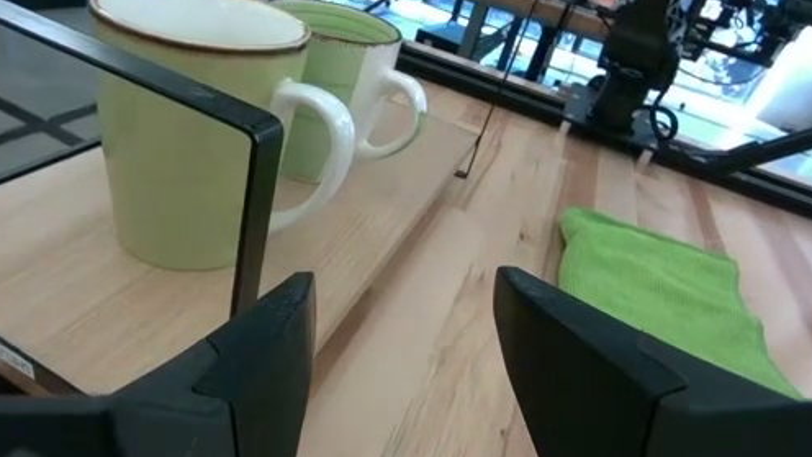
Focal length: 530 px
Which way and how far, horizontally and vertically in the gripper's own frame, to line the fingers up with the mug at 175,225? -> Left: 95 millimetres; down: 41 millimetres
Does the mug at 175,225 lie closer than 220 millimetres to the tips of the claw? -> Yes
